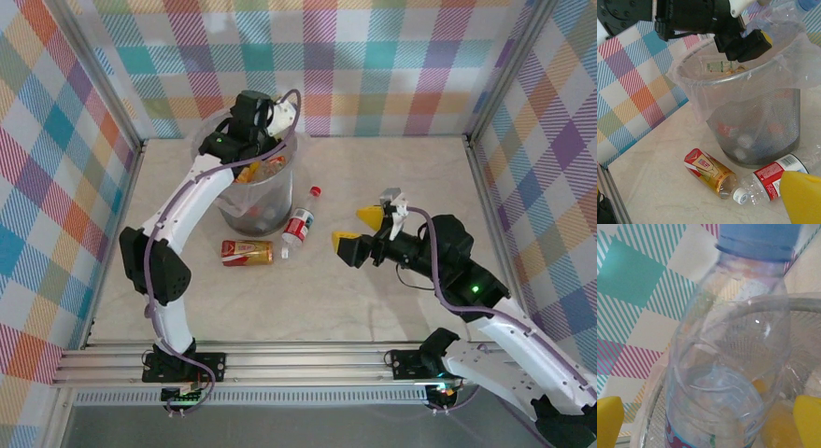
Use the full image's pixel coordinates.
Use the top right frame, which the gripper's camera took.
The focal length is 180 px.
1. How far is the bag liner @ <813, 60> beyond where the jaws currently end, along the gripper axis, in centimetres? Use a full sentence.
The remaining forward travel before the fingers are even with the bag liner @ <813, 60> is 22.9 centimetres.
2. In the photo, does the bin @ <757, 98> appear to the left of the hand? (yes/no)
no
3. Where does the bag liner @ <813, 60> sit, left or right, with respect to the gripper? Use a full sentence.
To line up with the bag liner @ <813, 60>, the gripper must shift right.
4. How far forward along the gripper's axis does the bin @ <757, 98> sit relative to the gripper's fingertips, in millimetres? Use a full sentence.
Projected onto the approach axis, the distance from the fingertips to the bin @ <757, 98> comes to 234 millimetres.
